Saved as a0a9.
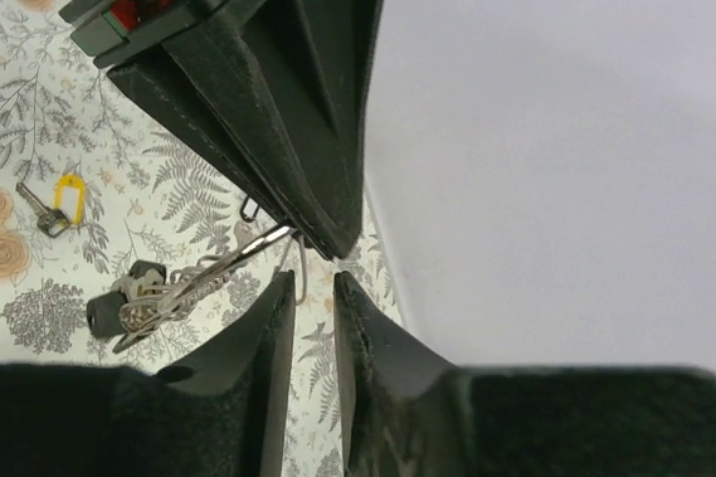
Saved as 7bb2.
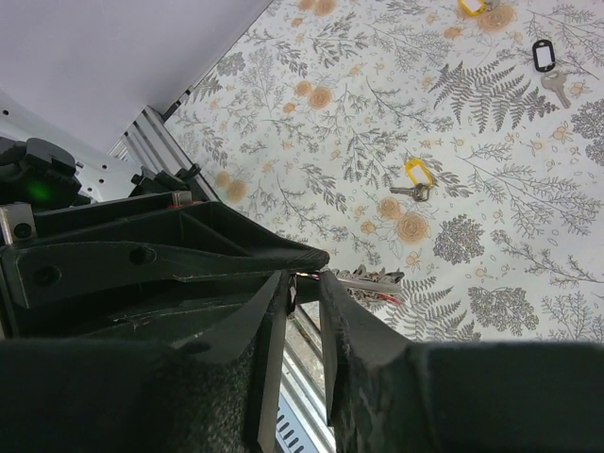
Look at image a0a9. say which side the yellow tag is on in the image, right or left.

left

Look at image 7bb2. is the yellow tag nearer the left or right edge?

right

